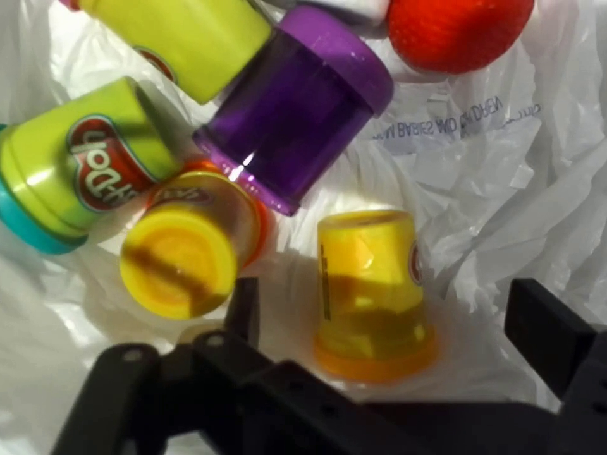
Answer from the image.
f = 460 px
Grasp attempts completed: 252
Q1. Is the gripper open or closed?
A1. The gripper is open.

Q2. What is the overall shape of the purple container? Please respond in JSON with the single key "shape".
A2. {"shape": "cylinder"}

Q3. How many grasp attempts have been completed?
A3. 252 grasp attempts.

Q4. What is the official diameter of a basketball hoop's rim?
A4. The rim of a basketball hoop is 18 inches, or about 46 centimetres, in diameter.

Q5. In this picture, how far from the camera is the purple jar at (296,114)?
A5. 14.1 cm

Q6. Length of the straight line joining the purple jar at (296,114) and the green tub at (42,170)?
A6. 8.1 cm

Q7. what's the real distance the yellow tub at (369,284) to the lime-yellow tub at (200,44)
A7. 9.9 cm

Q8. Of the point at (258,175) and the yellow tub at (369,284), is the latter farther from the camera? Reply YES or NO.
A8. YES

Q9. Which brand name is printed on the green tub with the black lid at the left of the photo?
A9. The lid of that tub is teal rather than black, and the brand name on it is Play-Doh.

